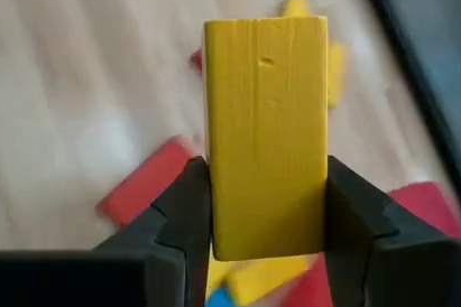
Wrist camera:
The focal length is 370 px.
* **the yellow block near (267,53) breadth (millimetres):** 28
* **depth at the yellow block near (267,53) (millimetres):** 86
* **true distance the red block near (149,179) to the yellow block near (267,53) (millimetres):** 204
